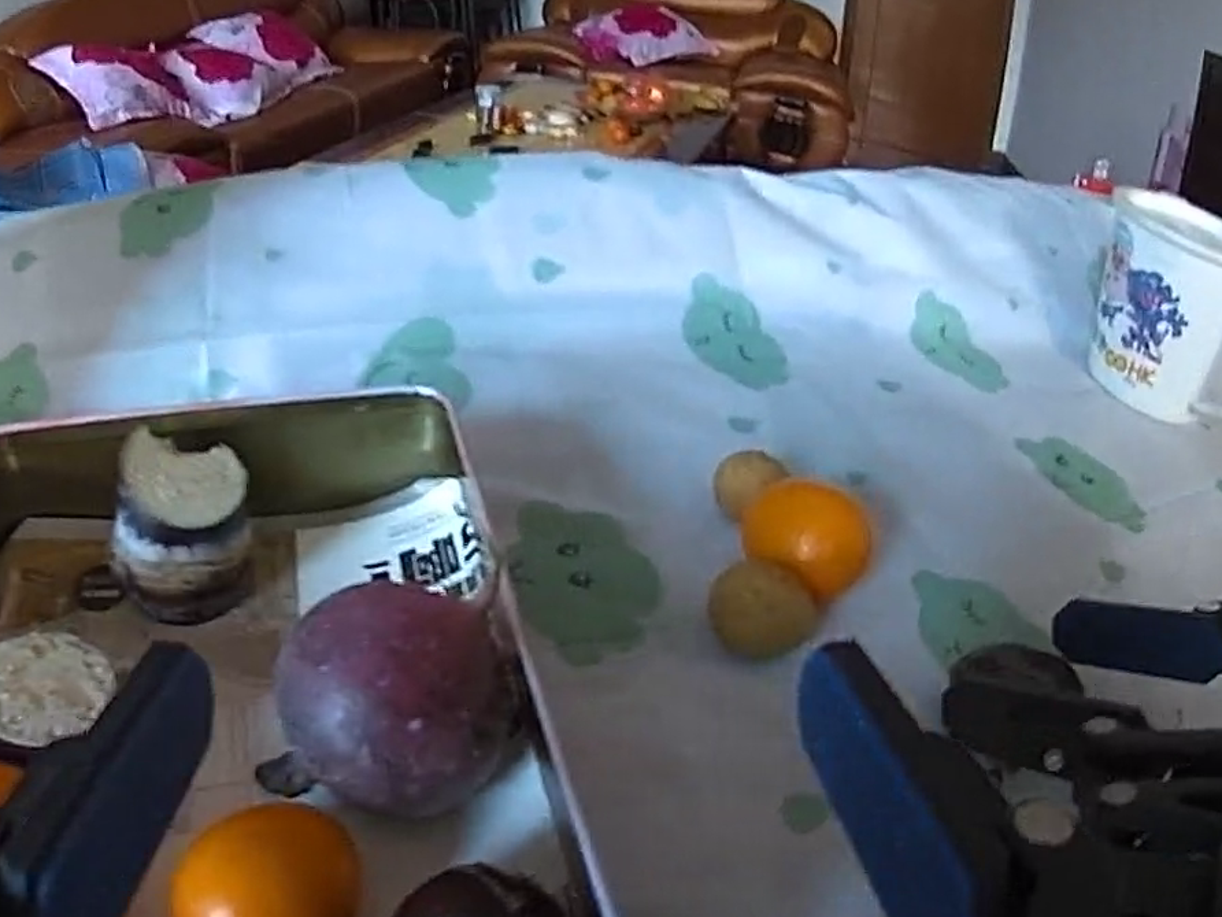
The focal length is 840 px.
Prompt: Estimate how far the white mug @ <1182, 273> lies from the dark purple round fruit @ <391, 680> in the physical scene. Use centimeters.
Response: roughly 38.2 centimetres

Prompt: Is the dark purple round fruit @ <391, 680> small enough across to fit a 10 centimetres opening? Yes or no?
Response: yes

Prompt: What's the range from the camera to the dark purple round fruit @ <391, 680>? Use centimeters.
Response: roughly 15.4 centimetres

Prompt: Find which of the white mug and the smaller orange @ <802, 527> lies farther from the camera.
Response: the white mug

